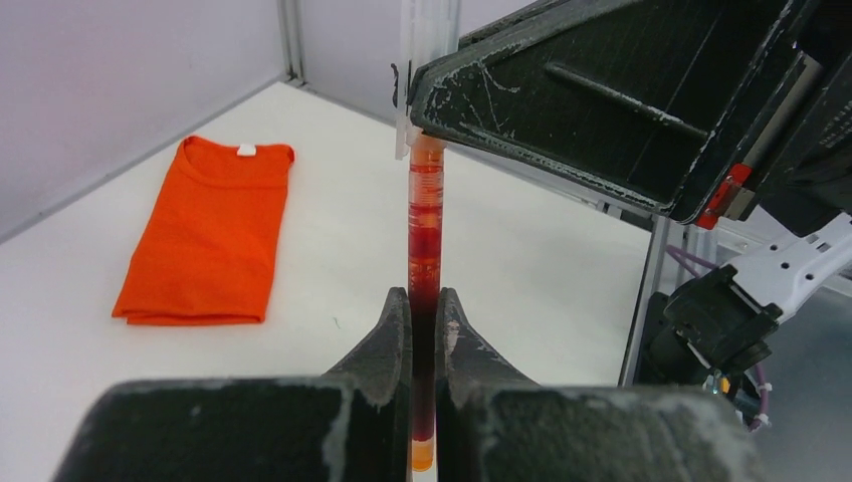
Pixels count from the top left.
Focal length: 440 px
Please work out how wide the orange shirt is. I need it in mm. ~154 millimetres
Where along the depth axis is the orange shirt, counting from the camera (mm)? ~499 millimetres
